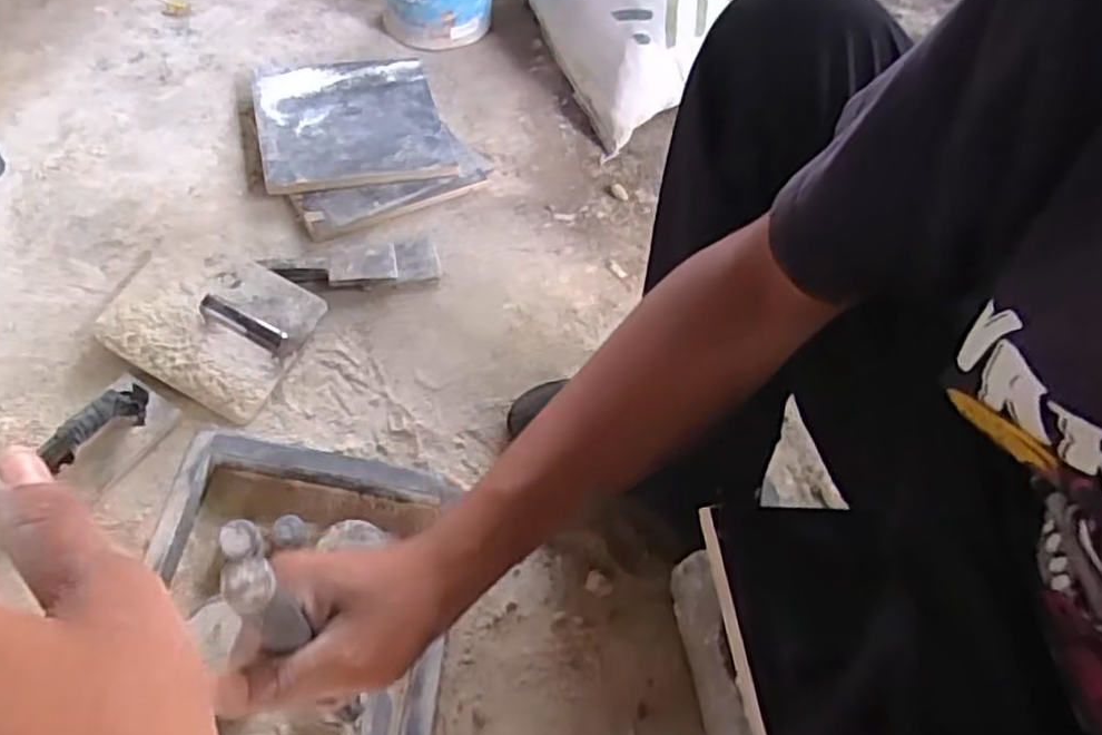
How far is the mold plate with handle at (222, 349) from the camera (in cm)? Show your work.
Edges: (128, 280), (281, 378)
Real span ≈ 19.9 cm
Apparent span = √((281 − 128)² + (378 − 280)²) = 182 px
Focal length ≈ 750 px
Distance = focal length × real span / apparent span = 750 × 19.9 / 182 = 82.0 cm
